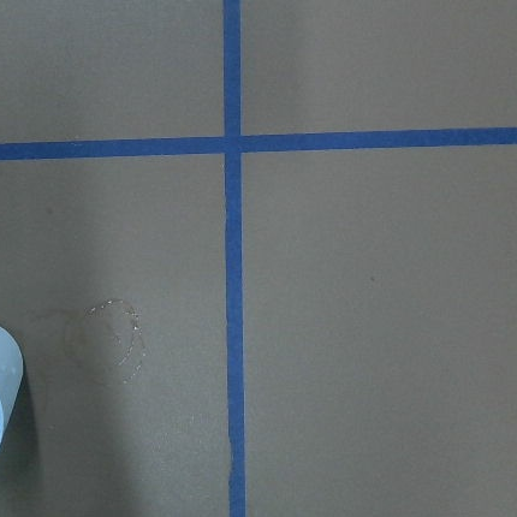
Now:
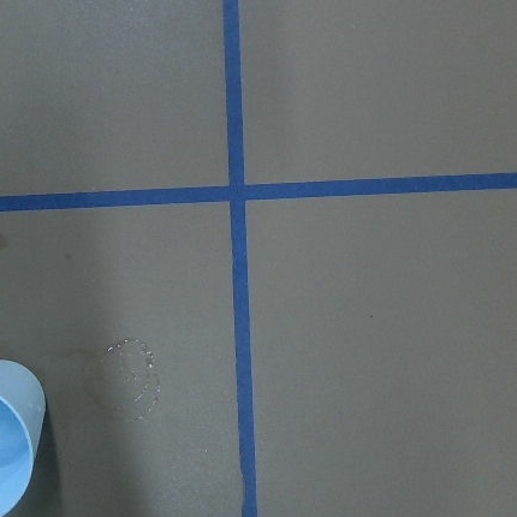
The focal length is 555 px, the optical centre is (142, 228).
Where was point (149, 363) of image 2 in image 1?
[135, 326]
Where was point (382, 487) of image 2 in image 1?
[378, 459]
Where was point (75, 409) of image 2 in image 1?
[55, 372]
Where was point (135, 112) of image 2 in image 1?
[123, 54]
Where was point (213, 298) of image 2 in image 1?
[204, 258]
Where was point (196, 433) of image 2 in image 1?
[183, 400]
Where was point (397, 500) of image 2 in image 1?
[393, 473]
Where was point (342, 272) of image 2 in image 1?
[343, 232]
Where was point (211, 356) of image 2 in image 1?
[200, 319]
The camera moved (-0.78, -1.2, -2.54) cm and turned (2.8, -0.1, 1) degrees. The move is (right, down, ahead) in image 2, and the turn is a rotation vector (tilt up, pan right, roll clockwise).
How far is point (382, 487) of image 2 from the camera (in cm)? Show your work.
In image 1: (378, 459)
Lens distortion: small
Corrected for the turn = (378, 459) rotated by (-2.8, 0.1, -1) degrees = (389, 487)
Shift in x = 389 − 382 = 7 px, too small to triangulate
Depth ≈ 36.1 cm
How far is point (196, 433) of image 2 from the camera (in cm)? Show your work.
In image 1: (183, 400)
Lens distortion: small
Corrected for the turn = (183, 400) rotated by (-2.8, 0.1, -1) degrees = (188, 429)
Shift in x = 188 − 196 = -8 px, too small to triangulate
Depth ≈ 36.3 cm
